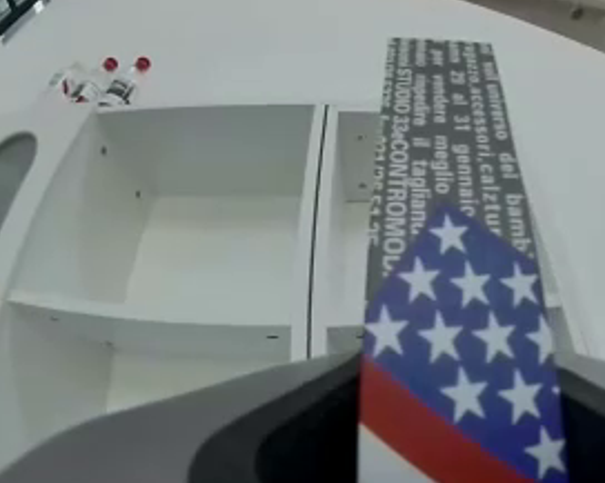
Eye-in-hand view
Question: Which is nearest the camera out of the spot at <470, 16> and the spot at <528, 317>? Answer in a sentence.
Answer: The spot at <528, 317> is closer to the camera.

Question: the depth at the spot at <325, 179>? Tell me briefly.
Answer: Around 42.3 cm.

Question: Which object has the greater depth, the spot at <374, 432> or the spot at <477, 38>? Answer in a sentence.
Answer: It would be the spot at <477, 38>.

